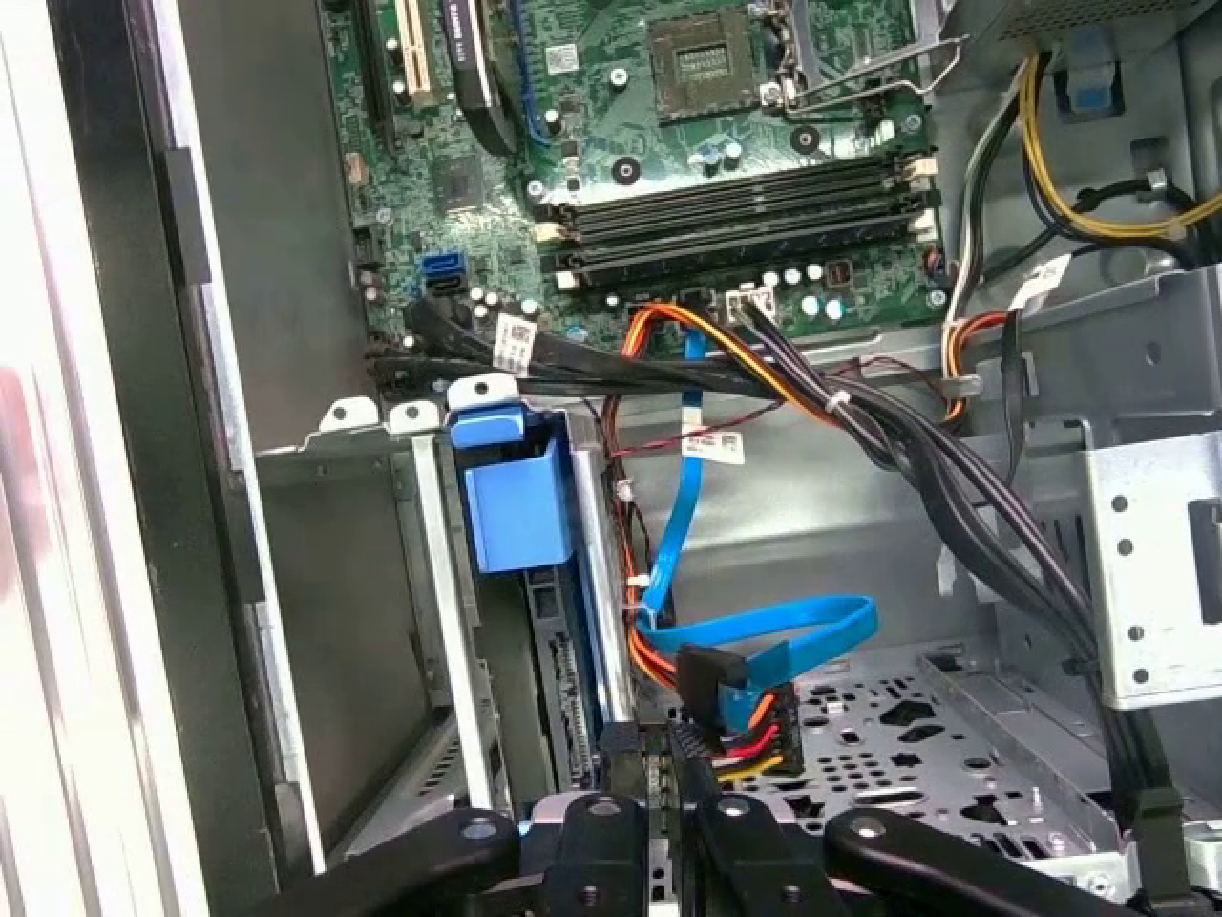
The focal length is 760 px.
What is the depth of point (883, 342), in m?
0.32
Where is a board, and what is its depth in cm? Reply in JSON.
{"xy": [430, 191], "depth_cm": 32.4}
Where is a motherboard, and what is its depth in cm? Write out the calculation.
Pixel: (562, 163)
Edge pixels: (346, 174), (934, 174)
Apparent span = 934 − 346 = 588 px
Actual span ≈ 24.1 cm
Depth = focal length × actual span ÷ apparent span = 760 × 24.1 ÷ 588 = 31.1 cm
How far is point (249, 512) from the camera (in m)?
0.18
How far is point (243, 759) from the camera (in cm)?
17.6
